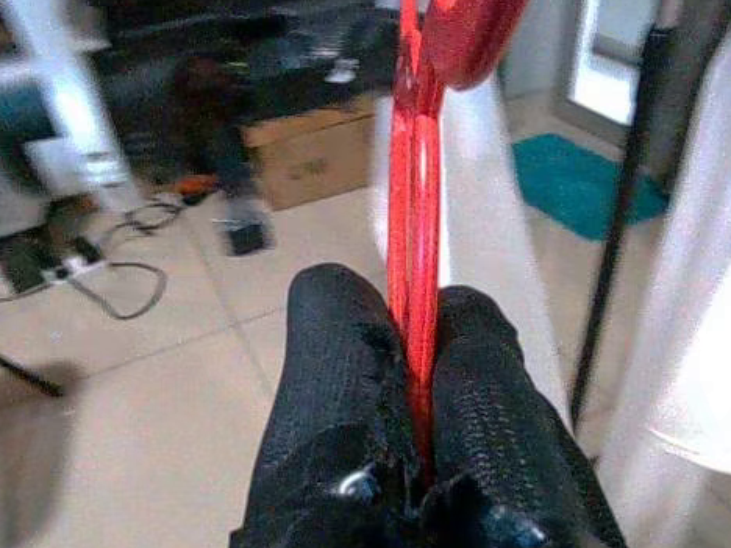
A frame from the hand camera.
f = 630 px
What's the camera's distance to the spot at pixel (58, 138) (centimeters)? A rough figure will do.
I'd say 17cm.
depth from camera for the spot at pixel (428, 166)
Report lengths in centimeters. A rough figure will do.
8cm from the camera.
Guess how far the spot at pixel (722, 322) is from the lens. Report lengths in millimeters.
Its depth is about 453mm.
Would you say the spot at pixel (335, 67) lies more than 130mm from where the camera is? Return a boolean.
true
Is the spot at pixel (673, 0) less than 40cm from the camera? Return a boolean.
false
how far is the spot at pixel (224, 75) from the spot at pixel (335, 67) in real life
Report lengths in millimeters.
The distance is about 32mm.
